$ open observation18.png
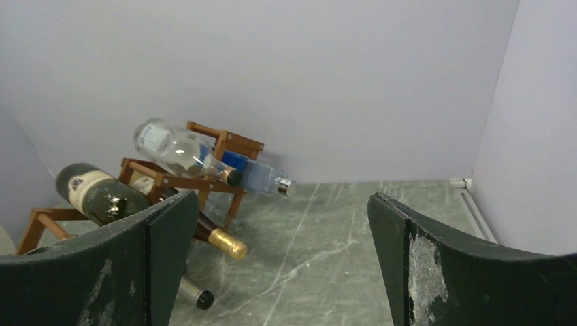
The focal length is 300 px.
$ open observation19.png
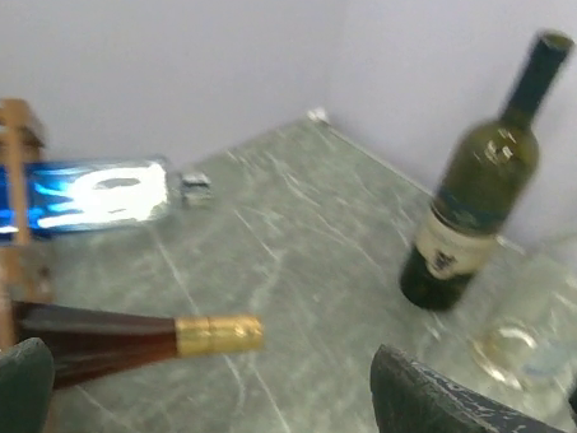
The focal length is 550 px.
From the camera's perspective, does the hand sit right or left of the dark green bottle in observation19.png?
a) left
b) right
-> a) left
